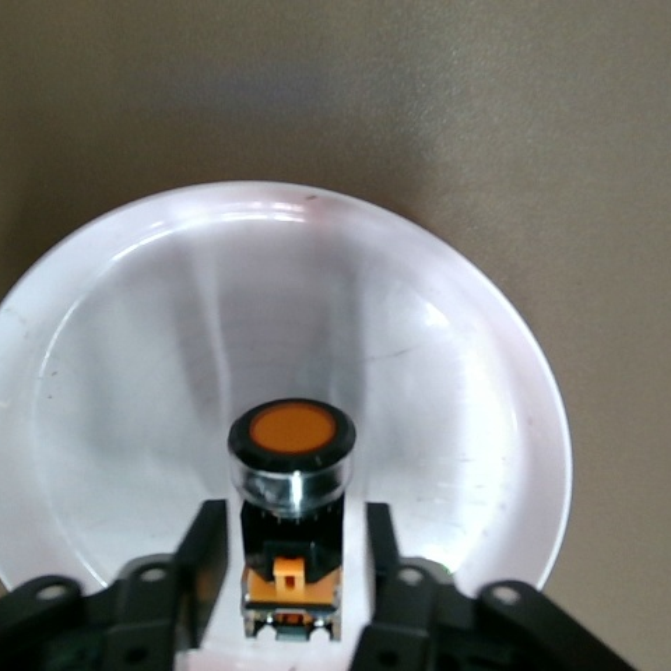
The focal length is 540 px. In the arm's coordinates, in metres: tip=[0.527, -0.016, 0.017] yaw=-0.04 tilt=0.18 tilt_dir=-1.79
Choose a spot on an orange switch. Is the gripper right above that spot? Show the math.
Orange switch: pixel (292, 482)
Where the gripper would land: (299, 535)
Error right in the picture ≈ 0.001 m
Error up in the picture ≈ 0.030 m
Picture right, in the arm's axes = (cos(yaw), sin(yaw)) = (cos(-0.04), sin(-0.04)) = (0.999, -0.040)
Picture up, in the arm's axes = (-sin(yaw), cos(yaw)) = (0.040, 0.999)
Move = error right * picture right + error up * picture up = 0.001 * (0.999, -0.040) + 0.030 * (0.040, 0.999) = (0.002, 0.030) m
Goal = tip + move = (0.527, -0.016) + (0.002, 0.030) = (0.529, 0.014) m
Distance to move = sqrt(0.002^2 + 0.030^2) = 0.030 m
Lined up (within 0.02 m)? 0.030 >= 0.02, so no
